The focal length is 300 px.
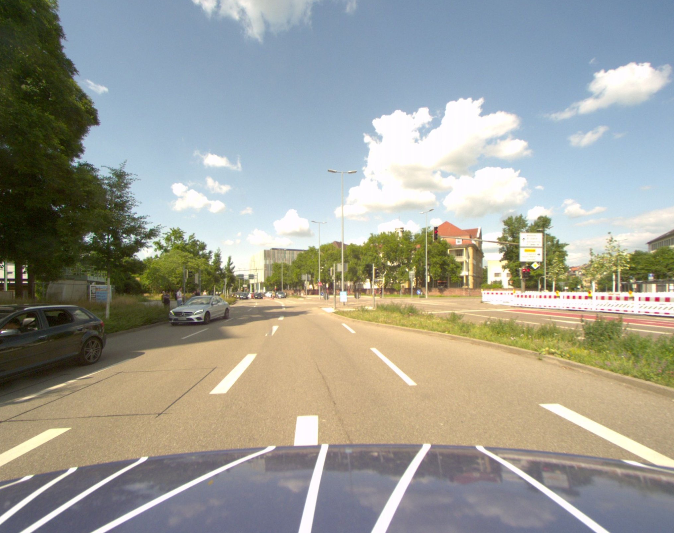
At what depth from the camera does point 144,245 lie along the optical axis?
1324 cm

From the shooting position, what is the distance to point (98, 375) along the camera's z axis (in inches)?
239

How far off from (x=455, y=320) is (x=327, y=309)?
12994 millimetres

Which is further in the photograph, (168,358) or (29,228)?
(29,228)

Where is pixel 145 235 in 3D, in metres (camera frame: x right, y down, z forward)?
(-8.21, -1.31, 12.76)

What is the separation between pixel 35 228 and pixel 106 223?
23.3 ft

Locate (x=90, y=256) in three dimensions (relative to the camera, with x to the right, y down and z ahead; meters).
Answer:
(-9.84, -0.36, 11.73)

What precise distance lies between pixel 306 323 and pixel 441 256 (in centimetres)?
7117

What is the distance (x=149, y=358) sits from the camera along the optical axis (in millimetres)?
7663

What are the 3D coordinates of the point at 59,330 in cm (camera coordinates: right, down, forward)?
(-621, 143, 640)

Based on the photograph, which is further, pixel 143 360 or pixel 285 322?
pixel 285 322

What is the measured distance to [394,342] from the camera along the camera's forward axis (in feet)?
30.3

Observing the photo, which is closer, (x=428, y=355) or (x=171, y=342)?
(x=428, y=355)

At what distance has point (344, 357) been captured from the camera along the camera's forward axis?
723cm

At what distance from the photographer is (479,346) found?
7.71 m

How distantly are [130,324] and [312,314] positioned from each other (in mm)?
10546

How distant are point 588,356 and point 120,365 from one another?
10.9 m

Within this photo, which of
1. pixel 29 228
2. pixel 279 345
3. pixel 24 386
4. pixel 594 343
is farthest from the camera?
pixel 29 228

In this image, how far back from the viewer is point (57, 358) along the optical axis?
18.4 ft

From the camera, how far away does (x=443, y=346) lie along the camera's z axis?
832 centimetres

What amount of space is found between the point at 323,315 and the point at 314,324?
5092 millimetres

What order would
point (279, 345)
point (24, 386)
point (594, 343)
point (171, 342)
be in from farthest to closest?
point (171, 342) > point (279, 345) > point (594, 343) > point (24, 386)

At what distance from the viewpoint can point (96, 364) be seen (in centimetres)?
663
